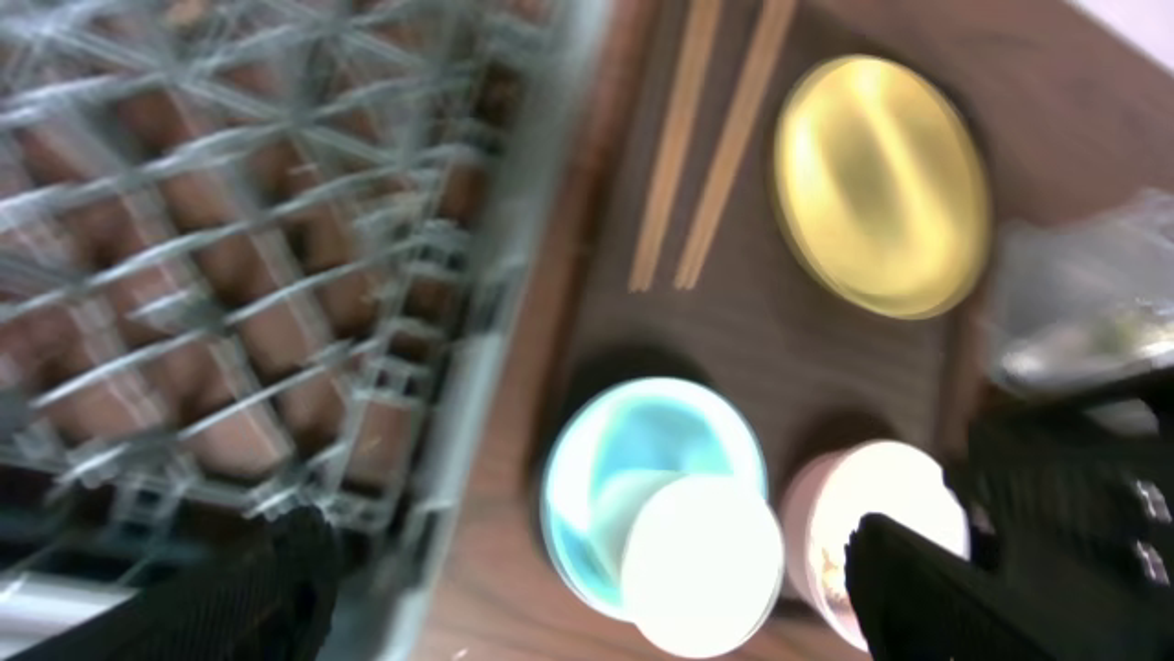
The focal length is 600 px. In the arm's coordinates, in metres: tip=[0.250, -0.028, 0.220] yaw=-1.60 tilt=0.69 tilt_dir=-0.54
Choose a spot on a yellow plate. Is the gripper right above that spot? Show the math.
Yellow plate: pixel (883, 193)
Spot straight below the gripper: (451, 468)
Offset right in the image ~ 0.316 m
Offset up in the image ~ 0.181 m
Image right, in the arm's axes = (cos(yaw), sin(yaw)) = (cos(-1.60), sin(-1.60)) = (-0.029, -1.000)
Image up, in the arm's axes = (-sin(yaw), cos(yaw)) = (1.000, -0.029)
Move = offset right * image right + offset up * image up = 0.316 * (-0.029, -1.000) + 0.181 * (1.000, -0.029) = (0.172, -0.321) m
New position = tip + move = (0.250, -0.028) + (0.172, -0.321) = (0.422, -0.349) m
Distance to move = sqrt(0.172**2 + (-0.321)**2) = 0.364 m
Lined up (within 0.02 m)? 0.364 >= 0.02, so no
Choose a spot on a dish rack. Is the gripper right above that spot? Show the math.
Dish rack: pixel (283, 158)
Spot straight below the gripper: (451, 468)
Offset right in the image ~ -0.073 m
Offset up in the image ~ 0.142 m
Image right, in the arm's axes = (cos(yaw), sin(yaw)) = (cos(-1.60), sin(-1.60)) = (-0.029, -1.000)
Image up, in the arm's axes = (-sin(yaw), cos(yaw)) = (1.000, -0.029)
Move = offset right * image right + offset up * image up = -0.073 * (-0.029, -1.000) + 0.142 * (1.000, -0.029) = (0.144, 0.069) m
New position = tip + move = (0.250, -0.028) + (0.144, 0.069) = (0.394, 0.041) m
Distance to move = sqrt(0.144**2 + 0.069**2) = 0.160 m
Lined up (within 0.02 m)? 0.160 >= 0.02, so no
